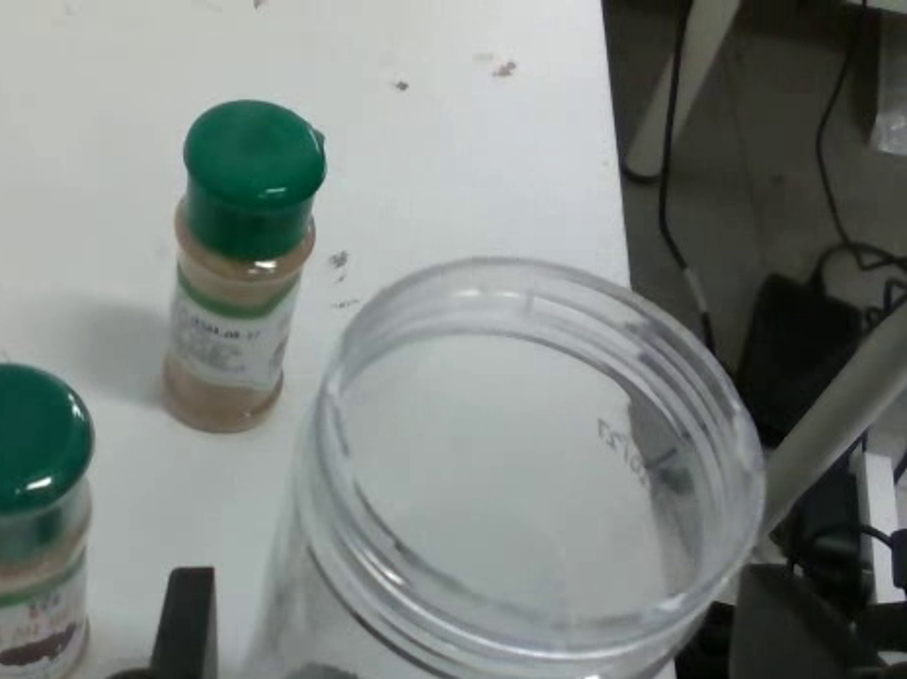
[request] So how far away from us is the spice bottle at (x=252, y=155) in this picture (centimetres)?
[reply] 29.3
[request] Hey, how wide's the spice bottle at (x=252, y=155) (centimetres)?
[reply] 3.4
